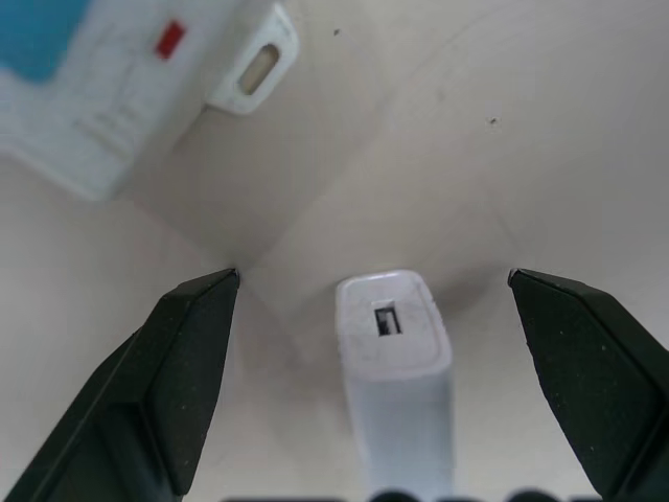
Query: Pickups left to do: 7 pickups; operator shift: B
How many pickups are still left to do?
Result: There are 7 pickups left to do.
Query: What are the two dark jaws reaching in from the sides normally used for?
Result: They are used for gripping and picking up objects.
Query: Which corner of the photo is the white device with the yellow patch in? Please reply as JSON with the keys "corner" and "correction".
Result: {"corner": "top left", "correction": "The patch on the white device is blue, not yellow."}
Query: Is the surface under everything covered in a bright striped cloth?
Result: No, it is a plain, pale surface with a few small specks.
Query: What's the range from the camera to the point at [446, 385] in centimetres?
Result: 8.1 cm
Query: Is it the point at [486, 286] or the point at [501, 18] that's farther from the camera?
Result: the point at [486, 286]
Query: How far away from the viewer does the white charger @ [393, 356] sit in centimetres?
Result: 8.1 cm
